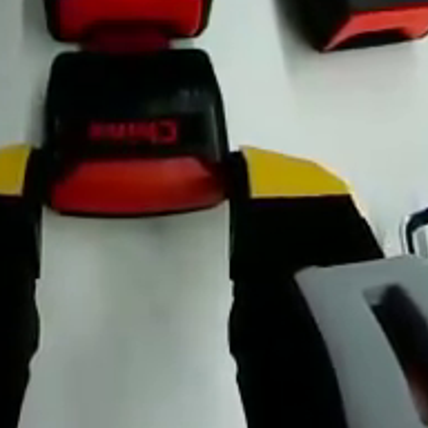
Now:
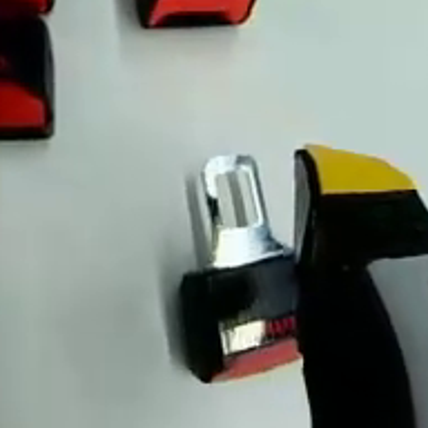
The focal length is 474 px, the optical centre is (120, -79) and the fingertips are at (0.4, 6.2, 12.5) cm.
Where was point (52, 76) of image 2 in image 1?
[222, 124]
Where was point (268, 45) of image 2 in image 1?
out of view
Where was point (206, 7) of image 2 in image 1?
[396, 24]
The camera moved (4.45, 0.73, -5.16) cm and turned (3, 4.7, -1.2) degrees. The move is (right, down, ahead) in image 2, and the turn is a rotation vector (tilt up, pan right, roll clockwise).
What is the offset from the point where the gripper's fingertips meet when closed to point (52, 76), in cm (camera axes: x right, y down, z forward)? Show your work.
In image 1: (222, 124)
Lens distortion: too large to triangulate
Depth by eye ≈ 17.9 cm
Right of the camera ≈ -2.7 cm
Down from the camera ≈ 6.1 cm
From the fingertips = (right, down, depth) - fingertips = (-2.7, 6.1, 17.9) - (0.4, 6.2, 12.5) = (-3.1, -0.1, 5.4) cm
Between the fingers? no
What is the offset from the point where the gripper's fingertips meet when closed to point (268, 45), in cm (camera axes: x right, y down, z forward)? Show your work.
In image 1: out of view, so can't triangulate
Depth by eye ≈ 20.9 cm
Right of the camera ≈ 6.9 cm
Down from the camera ≈ 5.8 cm
From the fingertips = (right, down, depth) - fingertips = (6.9, 5.8, 20.9) - (0.4, 6.2, 12.5) = (6.5, -0.4, 8.4) cm
Between the fingers? no
